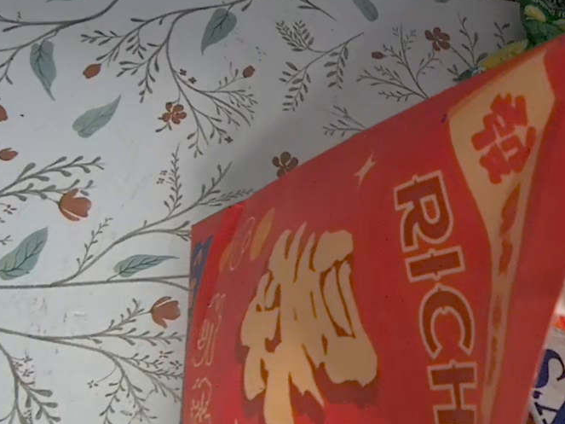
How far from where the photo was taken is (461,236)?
9.1 cm

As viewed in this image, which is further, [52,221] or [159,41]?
[159,41]

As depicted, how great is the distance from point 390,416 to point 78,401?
0.279 metres

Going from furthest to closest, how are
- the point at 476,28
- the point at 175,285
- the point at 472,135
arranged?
the point at 476,28 > the point at 175,285 > the point at 472,135

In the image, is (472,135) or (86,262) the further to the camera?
(86,262)

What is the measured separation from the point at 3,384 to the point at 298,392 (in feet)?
0.844

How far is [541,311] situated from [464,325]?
0.018 m

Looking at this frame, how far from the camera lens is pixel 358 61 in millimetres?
408

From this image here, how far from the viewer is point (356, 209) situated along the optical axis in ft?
0.414

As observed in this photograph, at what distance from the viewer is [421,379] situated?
0.094 meters

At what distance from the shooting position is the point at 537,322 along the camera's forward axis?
69 mm

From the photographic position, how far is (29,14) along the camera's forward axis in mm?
404

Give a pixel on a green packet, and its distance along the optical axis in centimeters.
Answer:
(551,10), 38.7 centimeters

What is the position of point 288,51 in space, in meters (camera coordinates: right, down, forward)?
(0.009, -0.099, 0.407)

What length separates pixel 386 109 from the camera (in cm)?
39.8

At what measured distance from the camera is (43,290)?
1.184ft

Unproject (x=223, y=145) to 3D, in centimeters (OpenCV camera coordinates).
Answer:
(-3.1, -3.7, 38.7)
